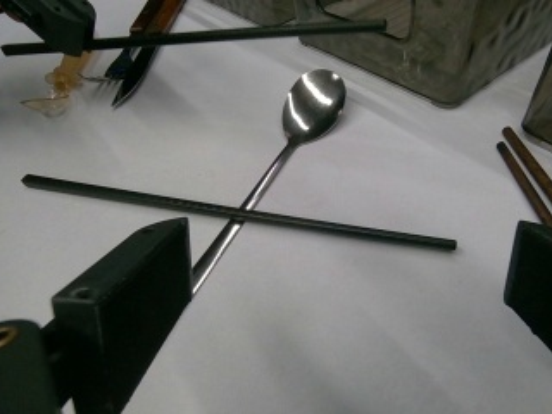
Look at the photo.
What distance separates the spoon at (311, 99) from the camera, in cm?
21.8 cm
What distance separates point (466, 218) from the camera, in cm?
16.1 cm
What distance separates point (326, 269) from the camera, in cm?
15.8 cm
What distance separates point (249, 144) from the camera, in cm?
22.5 cm
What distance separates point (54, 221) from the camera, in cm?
21.2 cm
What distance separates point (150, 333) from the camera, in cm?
7.4 cm
